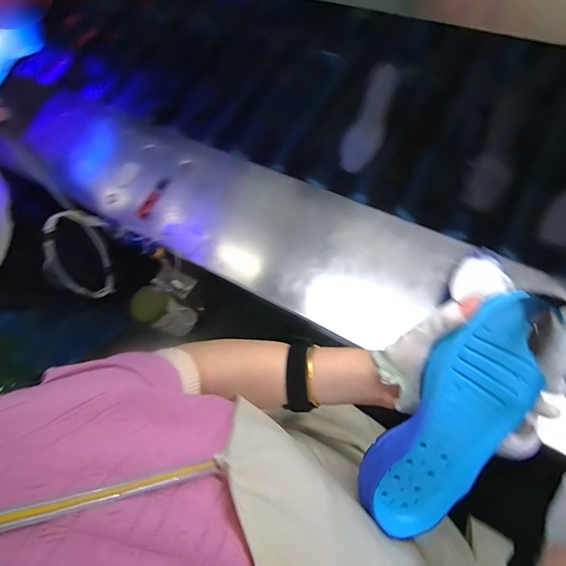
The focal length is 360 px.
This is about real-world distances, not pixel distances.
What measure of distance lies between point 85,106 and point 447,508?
1.06m

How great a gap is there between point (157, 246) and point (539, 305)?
57.5 centimetres

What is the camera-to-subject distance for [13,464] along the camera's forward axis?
0.561ft

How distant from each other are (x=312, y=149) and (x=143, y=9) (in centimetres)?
72.1

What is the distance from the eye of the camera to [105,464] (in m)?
0.19

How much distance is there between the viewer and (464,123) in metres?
0.64

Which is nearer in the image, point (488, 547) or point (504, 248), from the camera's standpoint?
point (488, 547)

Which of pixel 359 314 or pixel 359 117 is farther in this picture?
pixel 359 117

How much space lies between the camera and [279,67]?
0.85m

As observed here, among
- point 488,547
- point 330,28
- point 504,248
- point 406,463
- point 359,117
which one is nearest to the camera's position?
point 406,463

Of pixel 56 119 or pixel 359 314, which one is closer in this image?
pixel 359 314

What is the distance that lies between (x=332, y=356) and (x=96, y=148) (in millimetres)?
902

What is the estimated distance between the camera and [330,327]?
0.59m

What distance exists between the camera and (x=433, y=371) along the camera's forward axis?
310mm

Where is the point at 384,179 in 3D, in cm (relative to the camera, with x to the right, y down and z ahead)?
(20.0, -20.4, 69.9)

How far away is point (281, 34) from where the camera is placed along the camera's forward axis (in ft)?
2.73

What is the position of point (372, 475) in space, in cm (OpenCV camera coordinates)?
(8.1, 17.4, 32.4)

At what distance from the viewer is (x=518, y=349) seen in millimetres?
302

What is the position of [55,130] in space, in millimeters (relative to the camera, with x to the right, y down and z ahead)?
(-563, -376, 881)

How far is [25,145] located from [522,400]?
1.09m

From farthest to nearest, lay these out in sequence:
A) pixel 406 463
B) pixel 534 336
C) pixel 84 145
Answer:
pixel 84 145, pixel 406 463, pixel 534 336

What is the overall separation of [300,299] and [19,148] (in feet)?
2.61

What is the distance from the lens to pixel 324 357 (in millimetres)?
358
